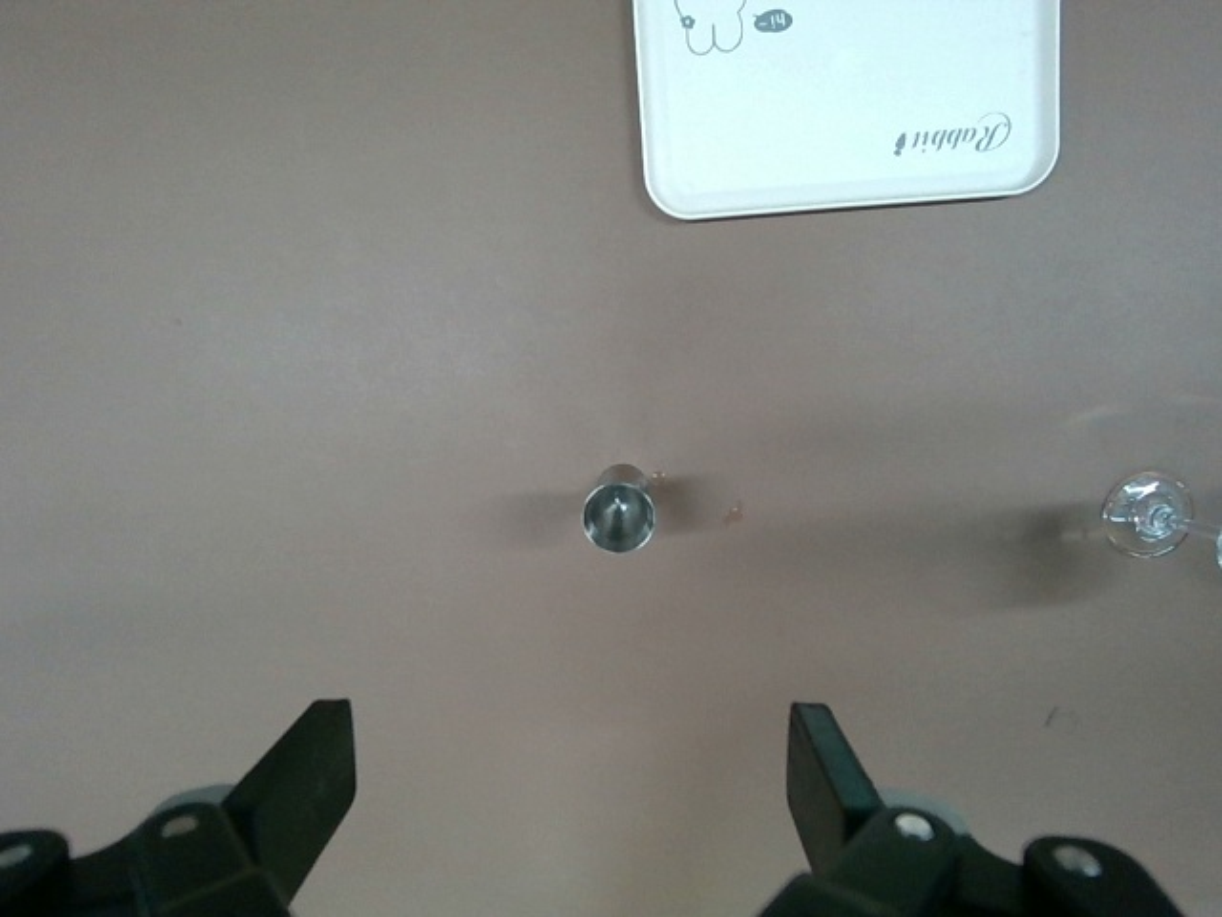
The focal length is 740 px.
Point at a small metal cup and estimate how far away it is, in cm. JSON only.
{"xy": [621, 516], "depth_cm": 48.3}
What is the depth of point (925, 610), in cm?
60.1
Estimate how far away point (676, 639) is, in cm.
61.0
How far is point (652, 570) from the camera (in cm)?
60.3
